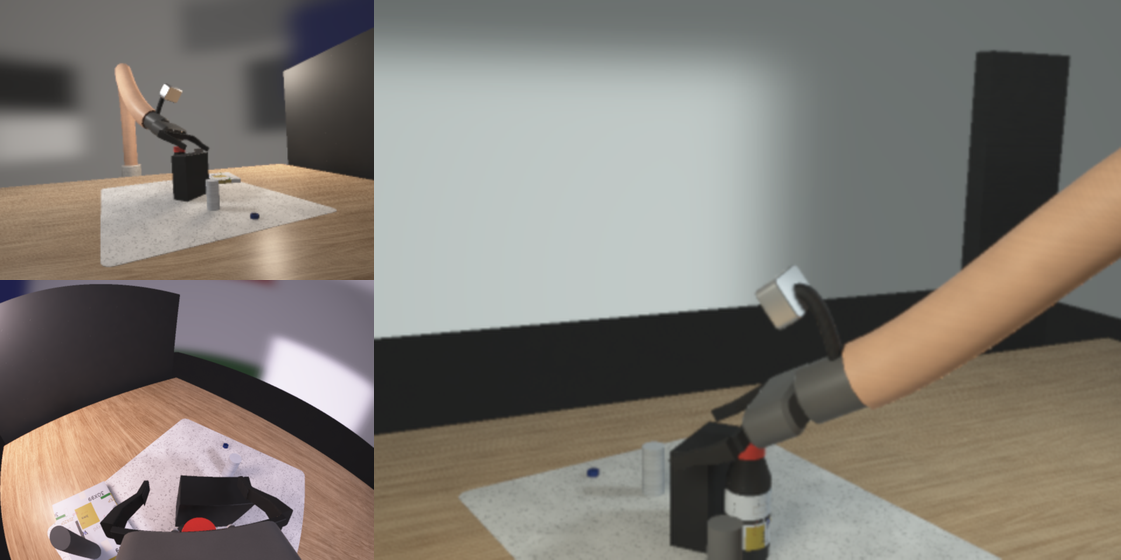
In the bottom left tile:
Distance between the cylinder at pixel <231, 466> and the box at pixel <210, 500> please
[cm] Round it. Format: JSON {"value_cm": 12}
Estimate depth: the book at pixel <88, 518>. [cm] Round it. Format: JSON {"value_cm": 17}
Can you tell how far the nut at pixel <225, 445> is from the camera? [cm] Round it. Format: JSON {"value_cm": 35}
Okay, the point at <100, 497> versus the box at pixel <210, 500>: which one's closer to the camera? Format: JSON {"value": "box at pixel <210, 500>"}
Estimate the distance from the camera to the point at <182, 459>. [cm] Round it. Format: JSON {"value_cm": 31}
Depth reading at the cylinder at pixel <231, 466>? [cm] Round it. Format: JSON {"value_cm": 26}
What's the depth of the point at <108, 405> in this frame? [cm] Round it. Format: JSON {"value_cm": 45}
